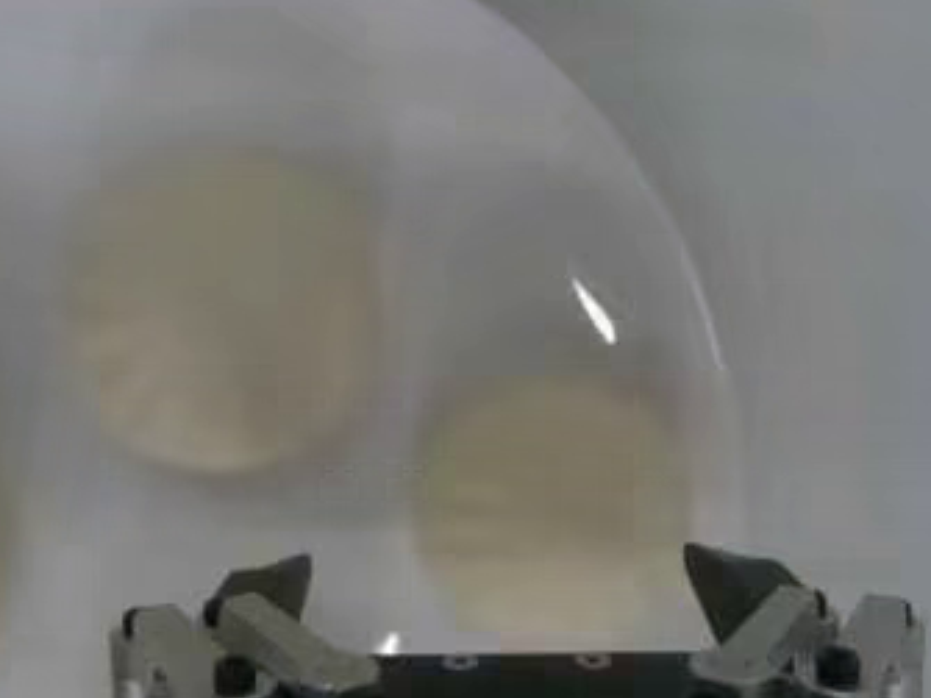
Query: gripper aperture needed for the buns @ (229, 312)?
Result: That'd be about 3.2 inches.
